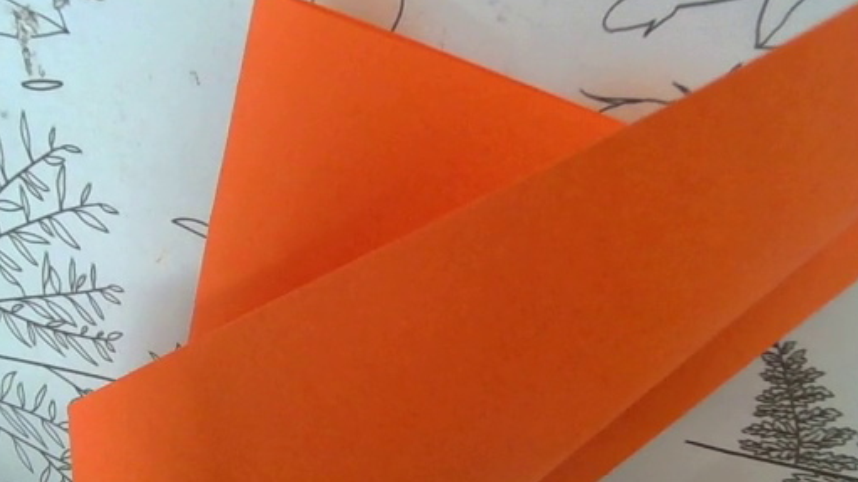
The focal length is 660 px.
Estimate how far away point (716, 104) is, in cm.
6.6
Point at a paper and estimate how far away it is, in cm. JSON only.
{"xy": [546, 281], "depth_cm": 7.3}
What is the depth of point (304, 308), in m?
0.08
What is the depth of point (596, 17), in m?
0.07
